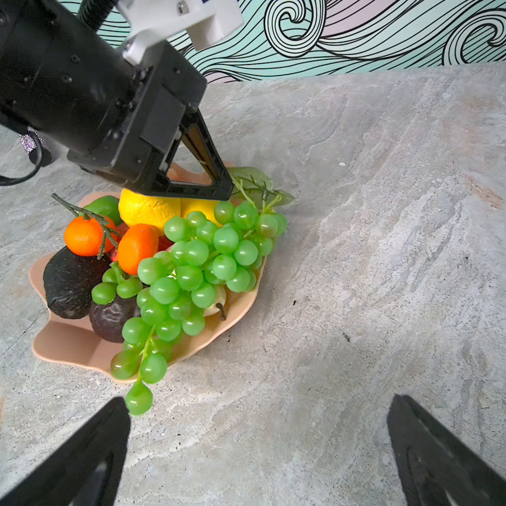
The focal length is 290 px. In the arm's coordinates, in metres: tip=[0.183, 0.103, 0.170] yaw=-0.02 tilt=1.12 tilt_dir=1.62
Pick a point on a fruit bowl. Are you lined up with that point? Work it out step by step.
Fruit bowl: pixel (65, 343)
Where the gripper would land if it went straight down: (287, 451)
Gap right in the image ≈ -0.187 m
Gap up in the image ≈ 0.074 m
Image right, in the arm's axes = (cos(yaw), sin(yaw)) = (cos(-0.02), sin(-0.02)) = (1.000, -0.020)
Image up, in the arm's axes = (-sin(yaw), cos(yaw)) = (0.020, 1.000)
Move = gap right * image right + gap up * image up = -0.187 * (1.000, -0.020) + 0.074 * (0.020, 1.000) = (-0.186, 0.078) m
Goal = tip + move = (0.183, 0.103) + (-0.186, 0.078) = (-0.003, 0.181) m
Length of the move = sqrt((-0.186)^2 + 0.078^2) = 0.202 m
Lined up (within 0.02 m)? 0.202 >= 0.02, so no
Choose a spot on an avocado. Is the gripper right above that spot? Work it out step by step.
Avocado: pixel (74, 273)
Where the gripper would land if it went straight down: (287, 451)
Gap right in the image ≈ -0.181 m
Gap up in the image ≈ 0.125 m
Image right, in the arm's axes = (cos(yaw), sin(yaw)) = (cos(-0.02), sin(-0.02)) = (1.000, -0.020)
Image up, in the arm's axes = (-sin(yaw), cos(yaw)) = (0.020, 1.000)
Move = gap right * image right + gap up * image up = -0.181 * (1.000, -0.020) + 0.125 * (0.020, 1.000) = (-0.178, 0.129) m
Goal = tip + move = (0.183, 0.103) + (-0.178, 0.129) = (0.005, 0.232) m
Length of the move = sqrt((-0.178)^2 + 0.129^2) = 0.220 m
Lined up (within 0.02 m)? 0.220 >= 0.02, so no
